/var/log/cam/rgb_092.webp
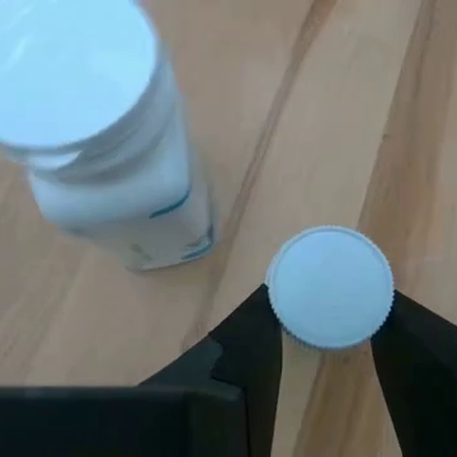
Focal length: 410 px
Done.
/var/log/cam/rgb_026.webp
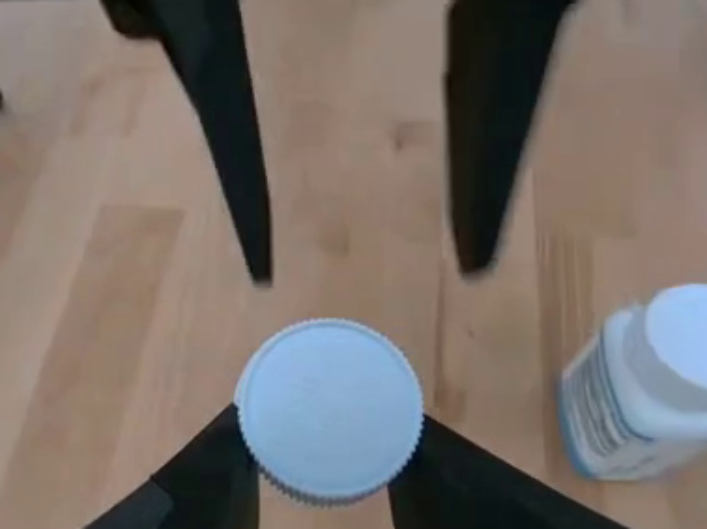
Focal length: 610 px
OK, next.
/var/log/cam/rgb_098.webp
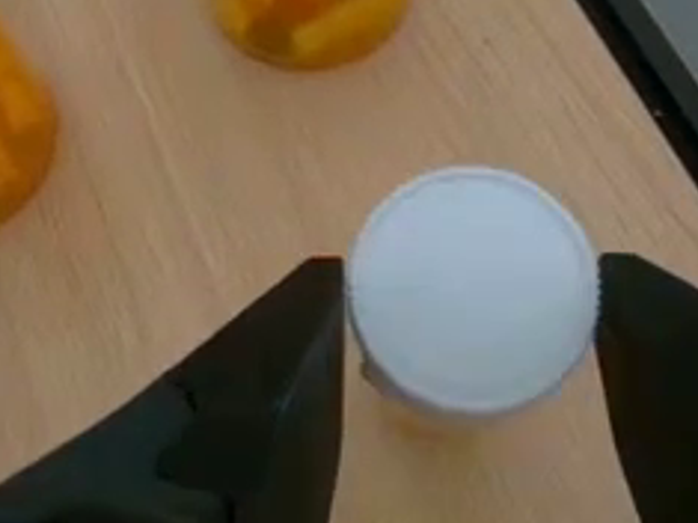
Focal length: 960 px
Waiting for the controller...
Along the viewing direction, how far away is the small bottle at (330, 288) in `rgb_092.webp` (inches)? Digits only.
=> 3.3
